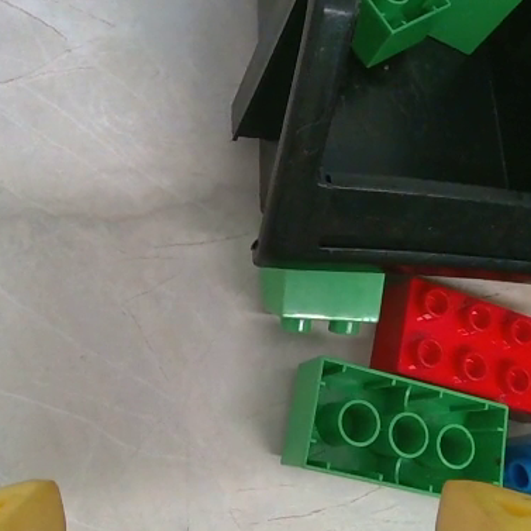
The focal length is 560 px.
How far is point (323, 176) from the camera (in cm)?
13.8
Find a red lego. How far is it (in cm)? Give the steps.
Position in the image: (475, 347)
Opposite edges: (464, 391), (492, 303)
Apparent size = √((492 − 464)² + (391 − 303)²) = 92 px
Real size ≈ 3.1 cm
Depth = focal length × real size ÷ apparent size = 560 × 3.1 ÷ 92 = 18.9 cm
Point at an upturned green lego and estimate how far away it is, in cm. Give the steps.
Position in the image: (395, 424)
Opposite edges: (291, 407), (505, 451)
Apparent size = √((505 − 291)² + (451 − 407)²) = 218 px
Real size ≈ 6.6 cm
Depth = focal length × real size ÷ apparent size = 560 × 6.6 ÷ 218 = 17.0 cm
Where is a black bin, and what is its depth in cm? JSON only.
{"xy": [438, 217], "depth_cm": 15.1}
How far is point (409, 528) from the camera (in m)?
0.176
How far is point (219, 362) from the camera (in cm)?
17.2
